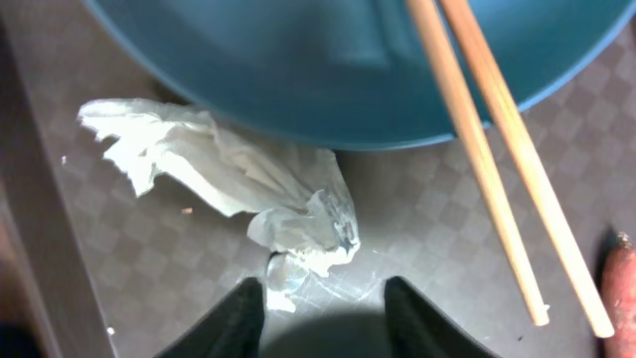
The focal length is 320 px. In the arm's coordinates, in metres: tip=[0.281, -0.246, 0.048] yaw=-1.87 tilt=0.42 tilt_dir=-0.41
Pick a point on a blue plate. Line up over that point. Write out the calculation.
Blue plate: pixel (310, 68)
Going straight down, the gripper lands at: (312, 247)
Error right in the picture ≈ -0.001 m
Error up in the picture ≈ 0.080 m
Picture right, in the arm's axes = (cos(yaw), sin(yaw)) = (cos(-1.87), sin(-1.87)) = (-0.295, -0.956)
Picture up, in the arm's axes = (-sin(yaw), cos(yaw)) = (0.956, -0.295)
Move = error right * picture right + error up * picture up = -0.001 * (-0.295, -0.956) + 0.080 * (0.956, -0.295) = (0.077, -0.023) m
Target = tip + move = (0.281, -0.246) + (0.077, -0.023) = (0.358, -0.269) m
Length of the move = sqrt(0.077^2 + (-0.023)^2) = 0.080 m
Lined up before moving (within 0.02 m)? 0.080 >= 0.02, so no
